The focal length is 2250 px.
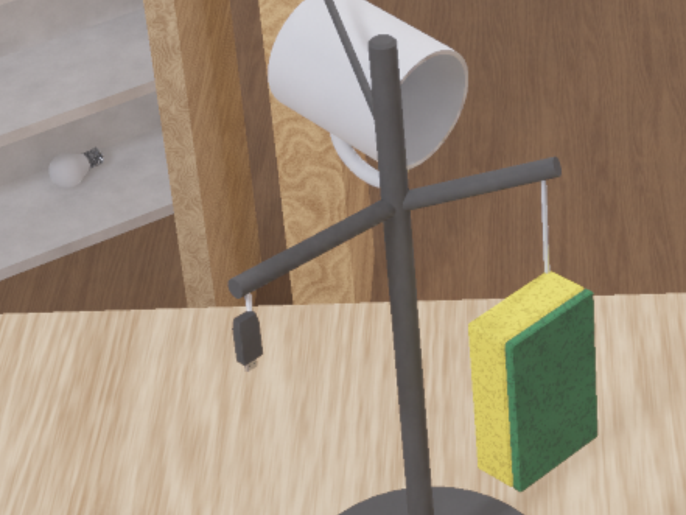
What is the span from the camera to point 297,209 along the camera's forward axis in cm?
263.7

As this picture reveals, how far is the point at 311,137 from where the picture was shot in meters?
2.58

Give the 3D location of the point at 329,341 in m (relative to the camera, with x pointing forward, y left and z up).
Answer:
(1.634, 0.010, -0.061)

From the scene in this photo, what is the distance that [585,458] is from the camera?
1.50 m

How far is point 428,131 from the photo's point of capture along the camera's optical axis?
4.517ft

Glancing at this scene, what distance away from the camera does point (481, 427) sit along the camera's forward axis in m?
1.26

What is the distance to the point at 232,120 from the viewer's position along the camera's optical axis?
279.3 centimetres

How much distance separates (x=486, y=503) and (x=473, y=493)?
12 mm

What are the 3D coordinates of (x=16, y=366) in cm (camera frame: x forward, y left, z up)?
(164.0, 23.8, -7.9)

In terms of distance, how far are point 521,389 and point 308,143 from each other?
1382mm

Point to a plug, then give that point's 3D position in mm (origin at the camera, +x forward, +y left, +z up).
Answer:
(248, 339), at (1200, 50, -44)

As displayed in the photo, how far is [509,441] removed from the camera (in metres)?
1.25

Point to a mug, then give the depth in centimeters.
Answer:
(336,92), 132.8 centimeters

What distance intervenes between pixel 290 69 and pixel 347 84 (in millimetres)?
45

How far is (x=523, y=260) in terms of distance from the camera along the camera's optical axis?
2.98 metres

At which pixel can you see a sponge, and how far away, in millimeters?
(534, 380), 1229 millimeters
